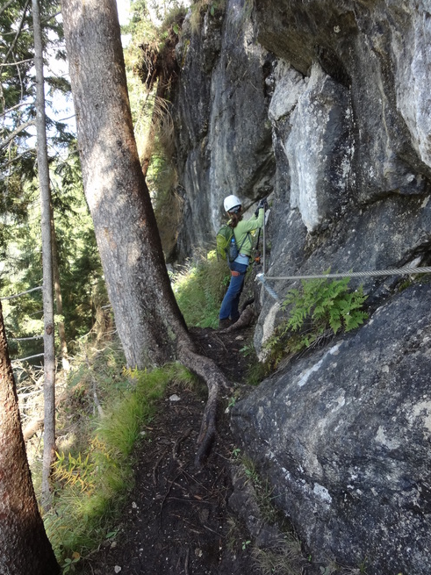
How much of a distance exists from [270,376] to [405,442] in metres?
1.75

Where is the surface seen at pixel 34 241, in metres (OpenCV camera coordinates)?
(-5.66, -1.43, 12.03)

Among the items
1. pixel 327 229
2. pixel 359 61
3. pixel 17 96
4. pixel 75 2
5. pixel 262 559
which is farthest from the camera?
pixel 17 96

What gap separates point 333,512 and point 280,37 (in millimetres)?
4655

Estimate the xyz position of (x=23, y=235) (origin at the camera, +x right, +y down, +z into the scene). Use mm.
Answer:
(-5312, -1434, 10622)

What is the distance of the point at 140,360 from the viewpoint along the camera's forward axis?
5.54 meters

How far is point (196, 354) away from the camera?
16.7ft

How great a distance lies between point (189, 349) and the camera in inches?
205

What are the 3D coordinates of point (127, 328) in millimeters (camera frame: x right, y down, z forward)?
(-1266, 595, 5534)

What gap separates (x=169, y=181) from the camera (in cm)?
1353

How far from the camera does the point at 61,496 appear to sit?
3.92 meters

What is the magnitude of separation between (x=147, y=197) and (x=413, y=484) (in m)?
4.59

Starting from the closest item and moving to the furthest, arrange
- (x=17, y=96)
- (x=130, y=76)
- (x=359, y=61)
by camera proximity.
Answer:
(x=359, y=61) → (x=17, y=96) → (x=130, y=76)

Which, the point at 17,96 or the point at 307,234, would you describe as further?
the point at 17,96

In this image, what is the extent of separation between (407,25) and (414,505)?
2.90m

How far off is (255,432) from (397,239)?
2.09 metres

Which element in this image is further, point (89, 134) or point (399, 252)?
point (89, 134)

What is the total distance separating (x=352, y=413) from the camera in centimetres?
262

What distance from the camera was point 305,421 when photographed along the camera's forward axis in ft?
9.65

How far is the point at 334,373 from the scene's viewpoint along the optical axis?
299cm

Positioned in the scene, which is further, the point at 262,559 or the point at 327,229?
the point at 327,229

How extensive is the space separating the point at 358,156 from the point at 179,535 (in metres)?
3.77

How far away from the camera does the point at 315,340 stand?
3545mm
